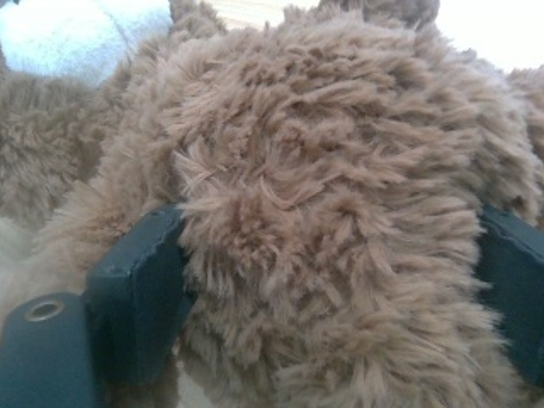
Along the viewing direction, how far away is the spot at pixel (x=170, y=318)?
7.8 centimetres
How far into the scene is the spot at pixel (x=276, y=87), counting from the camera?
8.1 centimetres
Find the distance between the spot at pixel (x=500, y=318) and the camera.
7.5 centimetres
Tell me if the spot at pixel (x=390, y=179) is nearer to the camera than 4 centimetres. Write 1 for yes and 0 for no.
0
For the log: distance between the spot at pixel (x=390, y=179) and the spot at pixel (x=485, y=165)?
2.4 centimetres
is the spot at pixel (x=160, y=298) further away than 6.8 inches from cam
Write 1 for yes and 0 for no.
0
